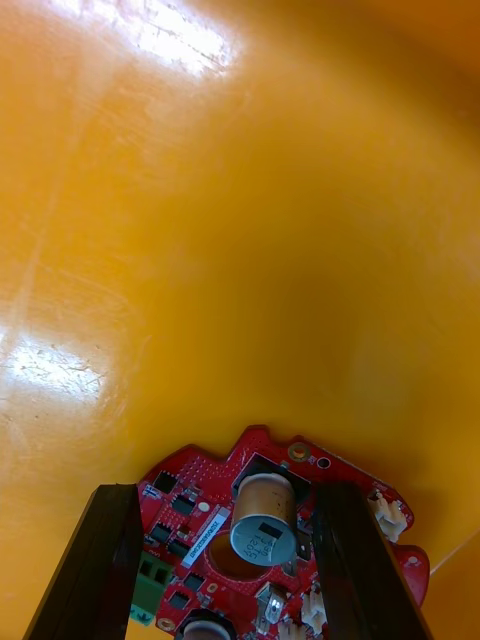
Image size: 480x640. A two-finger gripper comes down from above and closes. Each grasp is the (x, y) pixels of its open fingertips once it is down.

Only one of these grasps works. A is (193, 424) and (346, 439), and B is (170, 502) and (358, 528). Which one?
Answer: B

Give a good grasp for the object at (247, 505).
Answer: [[193, 493], [335, 512]]

